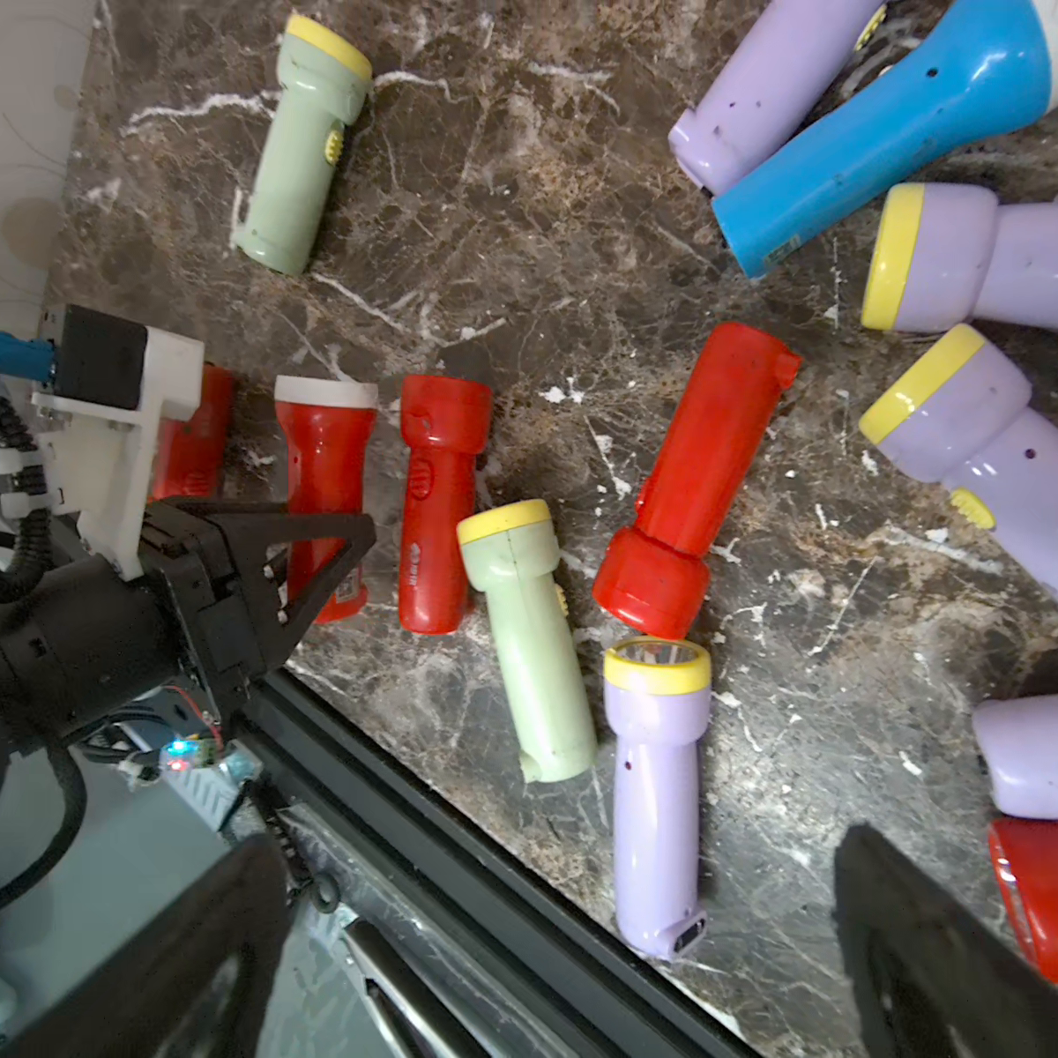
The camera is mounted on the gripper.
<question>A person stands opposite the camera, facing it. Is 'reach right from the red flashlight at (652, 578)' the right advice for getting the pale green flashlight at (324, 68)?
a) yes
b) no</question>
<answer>a)</answer>
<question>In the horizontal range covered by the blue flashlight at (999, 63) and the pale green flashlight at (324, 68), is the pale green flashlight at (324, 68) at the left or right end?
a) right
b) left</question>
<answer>b)</answer>
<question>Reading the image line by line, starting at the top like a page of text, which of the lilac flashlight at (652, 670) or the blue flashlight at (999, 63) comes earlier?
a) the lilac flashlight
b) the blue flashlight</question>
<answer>b)</answer>
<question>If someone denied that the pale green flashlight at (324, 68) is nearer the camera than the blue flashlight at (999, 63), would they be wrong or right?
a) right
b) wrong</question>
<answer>a)</answer>
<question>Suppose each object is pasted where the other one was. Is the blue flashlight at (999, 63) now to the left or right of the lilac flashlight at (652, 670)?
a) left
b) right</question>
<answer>a)</answer>
